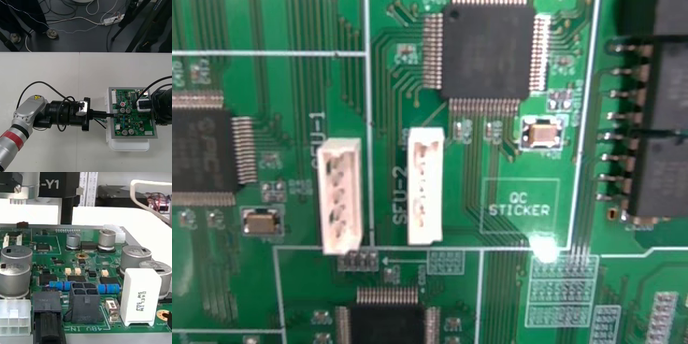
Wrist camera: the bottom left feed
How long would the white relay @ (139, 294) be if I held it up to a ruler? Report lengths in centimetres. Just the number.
2.9

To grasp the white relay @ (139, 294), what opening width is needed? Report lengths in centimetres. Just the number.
1.8

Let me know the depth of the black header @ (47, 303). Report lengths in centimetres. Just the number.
14.1

